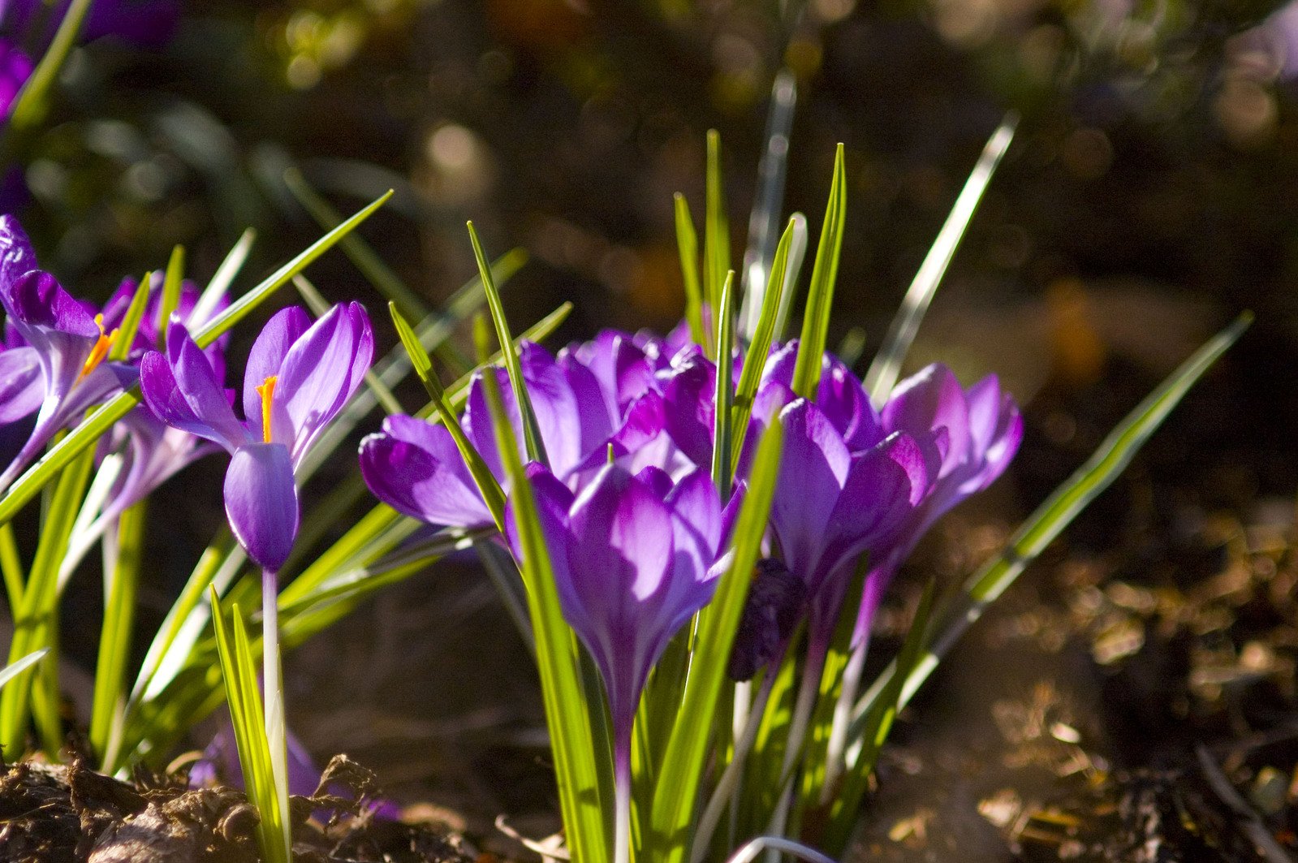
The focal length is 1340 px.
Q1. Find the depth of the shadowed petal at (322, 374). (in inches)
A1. approximately 10.6 inches

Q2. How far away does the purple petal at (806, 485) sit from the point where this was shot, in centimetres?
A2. approximately 27.3 centimetres

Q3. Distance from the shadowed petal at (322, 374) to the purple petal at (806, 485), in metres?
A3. approximately 0.100 metres

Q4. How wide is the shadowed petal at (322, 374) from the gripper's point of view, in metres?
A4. approximately 0.015 metres

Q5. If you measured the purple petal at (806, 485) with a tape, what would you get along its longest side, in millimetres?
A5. approximately 35 millimetres

